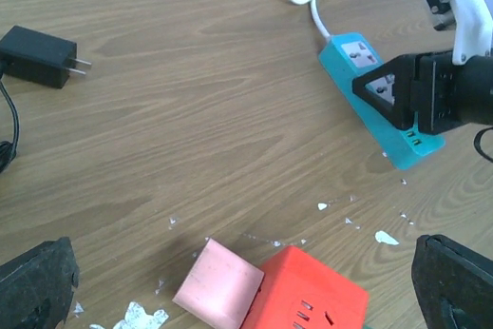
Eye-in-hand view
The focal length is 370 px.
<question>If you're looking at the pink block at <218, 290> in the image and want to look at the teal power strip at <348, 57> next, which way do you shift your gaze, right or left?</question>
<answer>right</answer>
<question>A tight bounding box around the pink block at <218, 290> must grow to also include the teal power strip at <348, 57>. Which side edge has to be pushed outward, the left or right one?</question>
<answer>right</answer>
